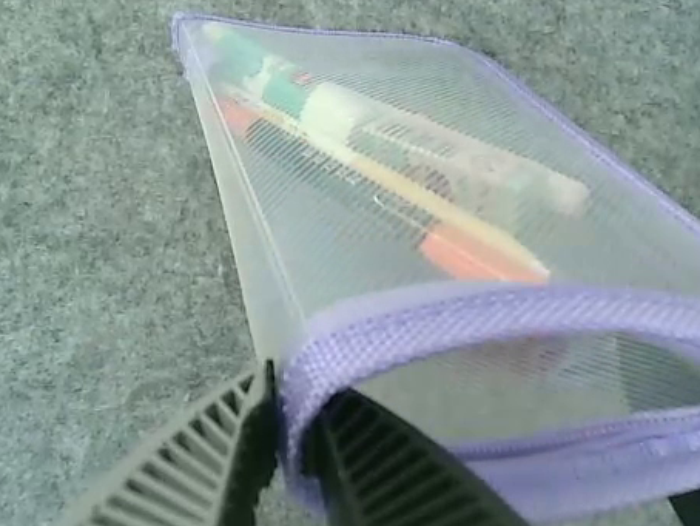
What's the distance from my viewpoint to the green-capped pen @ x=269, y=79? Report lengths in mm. About 256 mm.
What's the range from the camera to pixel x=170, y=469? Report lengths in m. About 0.099 m.
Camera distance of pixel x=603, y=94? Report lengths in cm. About 31.9 cm.
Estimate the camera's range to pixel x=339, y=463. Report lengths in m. About 0.104 m.
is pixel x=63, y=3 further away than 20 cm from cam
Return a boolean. True
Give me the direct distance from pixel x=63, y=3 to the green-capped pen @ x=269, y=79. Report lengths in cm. About 9.1 cm.
